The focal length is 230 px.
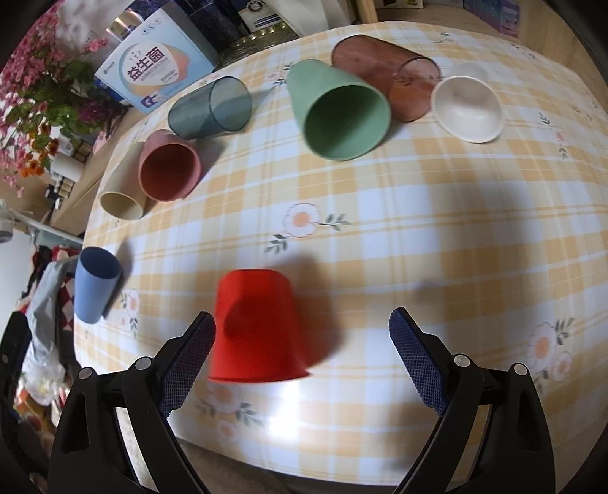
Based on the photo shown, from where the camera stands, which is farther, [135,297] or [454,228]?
[135,297]

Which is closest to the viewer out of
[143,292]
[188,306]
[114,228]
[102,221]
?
[188,306]

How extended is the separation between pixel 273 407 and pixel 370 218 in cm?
16.6

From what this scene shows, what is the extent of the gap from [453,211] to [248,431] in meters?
0.244

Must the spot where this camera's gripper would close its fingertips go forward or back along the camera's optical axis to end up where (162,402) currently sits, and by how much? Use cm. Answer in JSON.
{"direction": "back", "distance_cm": 7.3}

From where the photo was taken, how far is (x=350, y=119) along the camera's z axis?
0.623ft

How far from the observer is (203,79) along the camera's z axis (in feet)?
1.171

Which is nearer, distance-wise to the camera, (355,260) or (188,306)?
(355,260)

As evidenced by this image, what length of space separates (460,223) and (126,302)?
0.381 metres

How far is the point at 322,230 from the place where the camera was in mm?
181

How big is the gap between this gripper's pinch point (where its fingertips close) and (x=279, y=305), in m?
0.018

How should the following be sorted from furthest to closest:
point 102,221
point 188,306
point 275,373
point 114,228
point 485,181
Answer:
1. point 102,221
2. point 114,228
3. point 188,306
4. point 485,181
5. point 275,373

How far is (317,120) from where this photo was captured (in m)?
0.186

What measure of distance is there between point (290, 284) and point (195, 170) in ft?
0.591

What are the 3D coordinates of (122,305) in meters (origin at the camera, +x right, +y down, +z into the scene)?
(-0.248, 0.074, 0.253)

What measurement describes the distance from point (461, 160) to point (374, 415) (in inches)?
8.38

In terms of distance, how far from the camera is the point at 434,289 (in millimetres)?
141

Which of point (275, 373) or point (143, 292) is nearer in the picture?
point (275, 373)

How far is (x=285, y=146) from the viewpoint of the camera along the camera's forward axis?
0.716 feet

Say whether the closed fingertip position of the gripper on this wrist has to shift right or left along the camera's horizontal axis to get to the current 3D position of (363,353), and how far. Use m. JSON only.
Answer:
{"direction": "right", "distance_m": 0.043}

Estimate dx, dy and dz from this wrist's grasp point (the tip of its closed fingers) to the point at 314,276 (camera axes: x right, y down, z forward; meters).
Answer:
(0.010, -0.019, 0.044)

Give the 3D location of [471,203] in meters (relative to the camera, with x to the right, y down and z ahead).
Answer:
(0.134, -0.038, 0.144)

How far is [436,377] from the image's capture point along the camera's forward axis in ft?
0.201

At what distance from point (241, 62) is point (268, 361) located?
1.570 ft

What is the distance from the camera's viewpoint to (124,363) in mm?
229

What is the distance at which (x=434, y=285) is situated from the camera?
142mm

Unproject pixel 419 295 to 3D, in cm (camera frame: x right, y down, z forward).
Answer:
(8.2, 2.9, 14.4)
